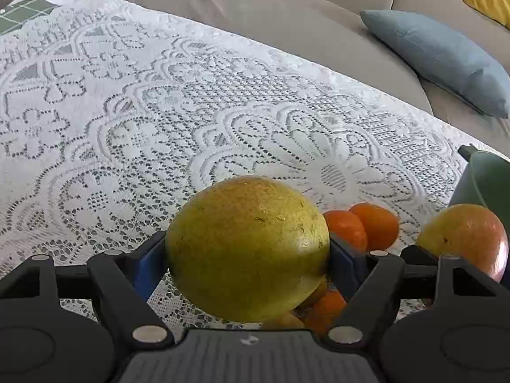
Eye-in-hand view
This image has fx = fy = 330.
1. Is it false that the big yellow-green fruit at [248, 246] is smaller than the light blue pillow at [441, 54] in real life?
no
2. Which would use up more space in a suitcase: the big yellow-green fruit at [248, 246] or the light blue pillow at [441, 54]?
the light blue pillow
